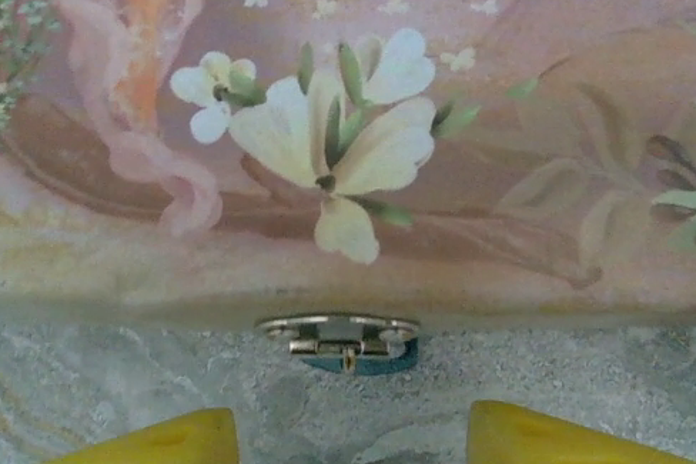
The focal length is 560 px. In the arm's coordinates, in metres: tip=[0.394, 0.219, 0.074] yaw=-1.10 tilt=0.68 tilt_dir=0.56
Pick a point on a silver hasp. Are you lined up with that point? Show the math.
Silver hasp: at (338, 331)
Going straight down, the gripper lands at: (368, 403)
Offset right in the image ≈ -0.001 m
Offset up in the image ≈ 0.016 m
Image right, in the arm's axes = (cos(yaw), sin(yaw)) = (cos(-1.10), sin(-1.10)) = (0.454, -0.891)
Image up, in the arm's axes = (-sin(yaw), cos(yaw)) = (0.891, 0.454)
Move = offset right × image right + offset up × image up = -0.001 × (0.454, -0.891) + 0.016 × (0.891, 0.454) = (0.014, 0.008) m
New position = tip + move = (0.394, 0.219) + (0.014, 0.008) = (0.408, 0.227) m
Length of the move = √(0.014² + 0.008²) = 0.016 m
Lined up (within 0.02 m)? 0.016 < 0.02, so yes
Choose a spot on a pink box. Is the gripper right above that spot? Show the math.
Pink box: at (345, 94)
Going straight down, the gripper lands at: (368, 403)
Offset right in the image ≈ 0.002 m
Offset up in the image ≈ 0.047 m
Image right, in the arm's axes = (cos(yaw), sin(yaw)) = (cos(-1.10), sin(-1.10)) = (0.454, -0.891)
Image up, in the arm's axes = (-sin(yaw), cos(yaw)) = (0.891, 0.454)
Move = offset right × image right + offset up × image up = 0.002 × (0.454, -0.891) + 0.047 × (0.891, 0.454) = (0.043, 0.020) m
New position = tip + move = (0.394, 0.219) + (0.043, 0.020) = (0.437, 0.239) m
Length of the move = √(0.043² + 0.020²) = 0.047 m
Lined up (within 0.02 m)? 0.047 ≥ 0.02, so no
